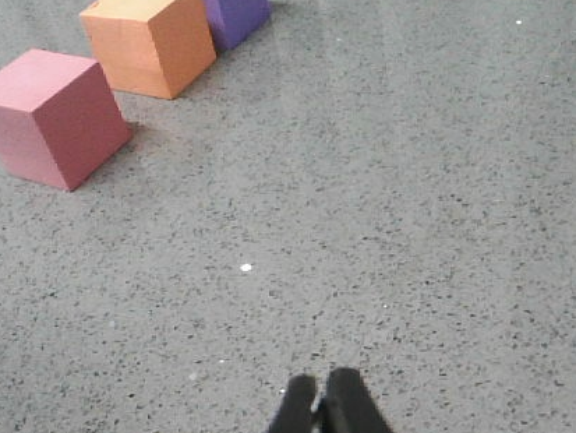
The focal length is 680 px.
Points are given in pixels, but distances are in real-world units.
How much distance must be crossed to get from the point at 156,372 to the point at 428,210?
0.165m

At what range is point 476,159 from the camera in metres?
0.396

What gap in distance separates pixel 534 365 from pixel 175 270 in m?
0.188

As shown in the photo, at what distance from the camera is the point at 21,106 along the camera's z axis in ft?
1.327

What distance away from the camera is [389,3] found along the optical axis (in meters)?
0.557

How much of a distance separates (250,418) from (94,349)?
9.2cm

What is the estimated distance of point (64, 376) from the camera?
0.329 meters

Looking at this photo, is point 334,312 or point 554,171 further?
point 554,171

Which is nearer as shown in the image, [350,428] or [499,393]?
[350,428]

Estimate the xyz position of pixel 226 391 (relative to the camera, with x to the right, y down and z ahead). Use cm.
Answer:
(-2.7, 7.8, 30.6)

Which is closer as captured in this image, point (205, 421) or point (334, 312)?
point (205, 421)

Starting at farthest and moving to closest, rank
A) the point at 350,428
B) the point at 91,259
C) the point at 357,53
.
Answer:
the point at 357,53 > the point at 91,259 > the point at 350,428

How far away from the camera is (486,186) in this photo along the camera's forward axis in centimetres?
37.8

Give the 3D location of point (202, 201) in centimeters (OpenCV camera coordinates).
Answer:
(-5.0, -0.9, 40.9)

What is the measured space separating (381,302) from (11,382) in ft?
0.589

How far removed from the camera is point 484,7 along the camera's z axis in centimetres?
52.6

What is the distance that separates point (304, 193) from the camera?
0.400 m

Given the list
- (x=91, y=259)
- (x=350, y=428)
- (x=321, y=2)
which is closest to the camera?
(x=350, y=428)

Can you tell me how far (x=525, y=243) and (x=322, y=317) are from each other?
109mm

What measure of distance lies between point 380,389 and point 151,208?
187 mm

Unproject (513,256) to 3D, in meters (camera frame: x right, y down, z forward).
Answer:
(0.112, 0.020, 0.336)

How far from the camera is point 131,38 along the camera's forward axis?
0.479m

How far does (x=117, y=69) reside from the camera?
0.508 meters
